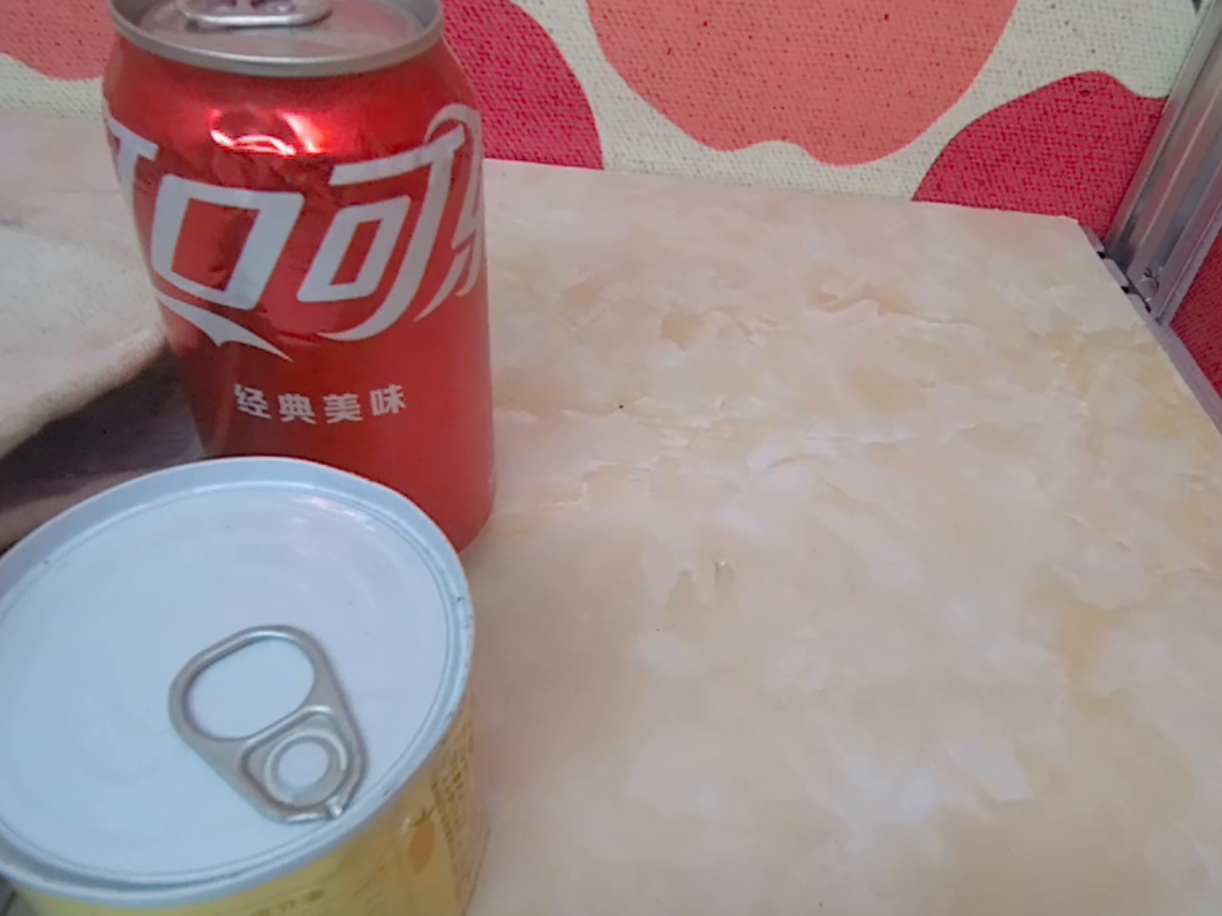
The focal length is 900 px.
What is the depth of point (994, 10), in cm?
41.0
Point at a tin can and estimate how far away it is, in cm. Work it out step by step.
Location: (287, 93)
Edges: (145, 256), (483, 243)
Apparent span = √((483 - 145)² + (256 - 243)²) = 338 px
True span ≈ 6.1 cm
Distance = focal length × true span / apparent span = 900 × 6.1 / 338 = 16.2 cm
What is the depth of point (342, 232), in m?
0.162
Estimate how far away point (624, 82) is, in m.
0.416
